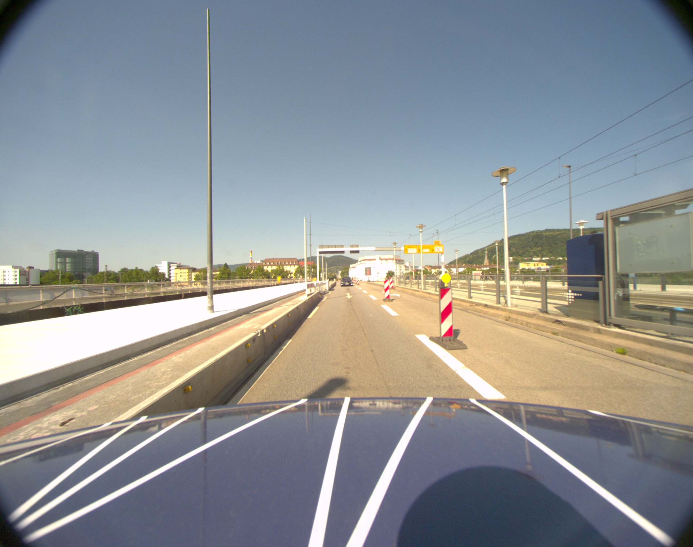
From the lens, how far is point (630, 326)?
470cm

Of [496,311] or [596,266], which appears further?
[496,311]

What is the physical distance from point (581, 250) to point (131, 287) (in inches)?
683

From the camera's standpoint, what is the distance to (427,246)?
55.5 meters

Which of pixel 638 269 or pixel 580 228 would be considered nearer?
pixel 638 269

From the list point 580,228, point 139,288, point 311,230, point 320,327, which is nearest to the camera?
point 320,327

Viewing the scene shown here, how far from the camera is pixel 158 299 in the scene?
45.2 ft

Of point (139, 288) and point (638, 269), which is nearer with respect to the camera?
point (638, 269)

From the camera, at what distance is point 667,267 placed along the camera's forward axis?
388cm

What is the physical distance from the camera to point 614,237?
4624 mm

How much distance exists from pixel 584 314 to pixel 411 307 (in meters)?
6.35

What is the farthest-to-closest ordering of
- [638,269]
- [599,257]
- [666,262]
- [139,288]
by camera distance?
[139,288] > [599,257] > [638,269] > [666,262]

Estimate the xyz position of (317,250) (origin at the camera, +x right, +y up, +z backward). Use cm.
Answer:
(-673, 565, -5458)

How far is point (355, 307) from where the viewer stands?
39.4ft

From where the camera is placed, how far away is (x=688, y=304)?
31.0 feet

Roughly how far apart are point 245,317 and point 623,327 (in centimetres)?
1154

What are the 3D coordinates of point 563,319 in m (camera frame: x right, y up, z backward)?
(5.74, -1.14, -6.46)

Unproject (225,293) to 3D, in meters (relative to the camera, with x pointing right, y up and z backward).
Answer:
(-10.74, -1.49, -21.37)

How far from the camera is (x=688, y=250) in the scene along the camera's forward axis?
144 inches

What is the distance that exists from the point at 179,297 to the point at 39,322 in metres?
7.03

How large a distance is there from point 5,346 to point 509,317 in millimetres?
12741

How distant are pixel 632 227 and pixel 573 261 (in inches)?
61.6

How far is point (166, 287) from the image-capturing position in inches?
567
